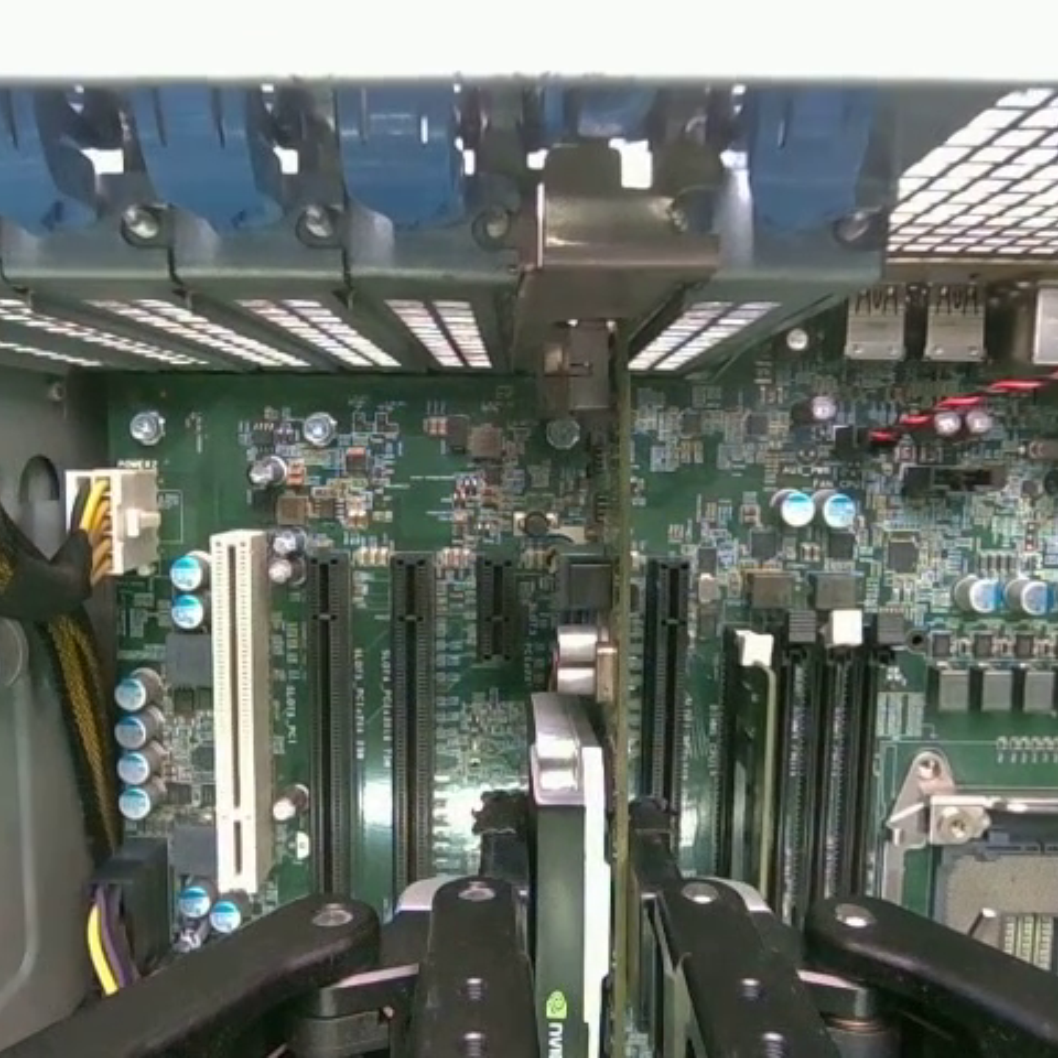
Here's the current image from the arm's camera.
For this image, determine the depth of the gpu. Use centimeters. Leave out the unit.
13.2
For this image, determine the depth of the silver processor socket. Use centimeters. Leave out the unit.
21.7
For this image, determine the depth of the white connector. Use centimeters. Leave out the unit.
20.5
Actual length of the white connector, please. Use centimeters. Leave out the unit.
8.7
To grasp the white connector, what opening width is needed? Use centimeters. Leave out the unit.
1.3
How distant is the silver processor socket at column 1034, row 882 from the white connector at column 241, row 706? Use centimeters. Leave out the unit.
20.2
